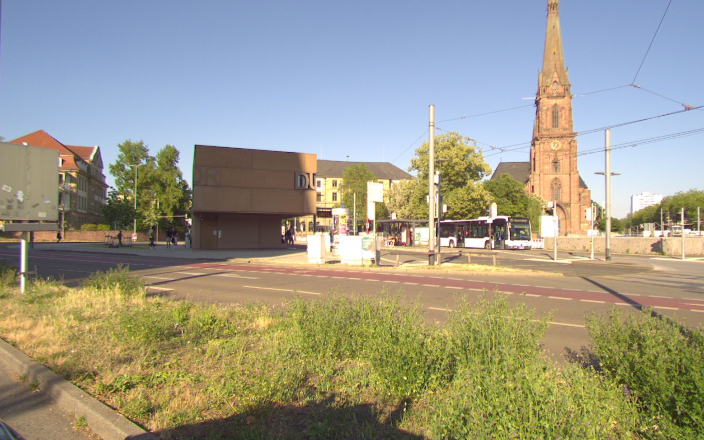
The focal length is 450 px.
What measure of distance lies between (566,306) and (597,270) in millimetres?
12324

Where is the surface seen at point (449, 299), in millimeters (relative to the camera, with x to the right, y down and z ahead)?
(2274, 1795, 10376)

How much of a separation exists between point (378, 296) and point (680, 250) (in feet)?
110

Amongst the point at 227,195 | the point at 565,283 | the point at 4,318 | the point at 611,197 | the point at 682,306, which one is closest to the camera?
the point at 4,318

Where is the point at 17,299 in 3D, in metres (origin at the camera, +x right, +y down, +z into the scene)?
(-6.83, 1.59, 9.56)

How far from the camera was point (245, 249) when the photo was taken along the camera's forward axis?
3755 cm

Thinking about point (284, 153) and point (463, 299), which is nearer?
point (463, 299)

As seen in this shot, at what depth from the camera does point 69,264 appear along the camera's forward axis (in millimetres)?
23213

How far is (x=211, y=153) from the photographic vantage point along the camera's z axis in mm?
33486

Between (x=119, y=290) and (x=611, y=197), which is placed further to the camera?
(x=611, y=197)

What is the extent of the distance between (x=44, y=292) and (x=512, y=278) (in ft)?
42.4

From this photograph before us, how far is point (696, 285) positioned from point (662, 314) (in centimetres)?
689

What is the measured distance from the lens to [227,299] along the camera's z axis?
1060cm

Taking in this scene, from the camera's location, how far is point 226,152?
3385cm

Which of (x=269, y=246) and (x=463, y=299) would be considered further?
(x=269, y=246)

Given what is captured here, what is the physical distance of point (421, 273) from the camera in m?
16.2

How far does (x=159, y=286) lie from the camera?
1359 centimetres

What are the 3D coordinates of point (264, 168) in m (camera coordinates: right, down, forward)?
(-6.65, -3.82, 34.76)

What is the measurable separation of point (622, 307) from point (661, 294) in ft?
9.88

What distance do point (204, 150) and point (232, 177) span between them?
271cm

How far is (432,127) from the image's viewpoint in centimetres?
2035

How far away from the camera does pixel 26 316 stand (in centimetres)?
748

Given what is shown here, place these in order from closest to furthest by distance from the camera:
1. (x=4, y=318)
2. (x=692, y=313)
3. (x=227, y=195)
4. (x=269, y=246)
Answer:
(x=4, y=318) → (x=692, y=313) → (x=227, y=195) → (x=269, y=246)
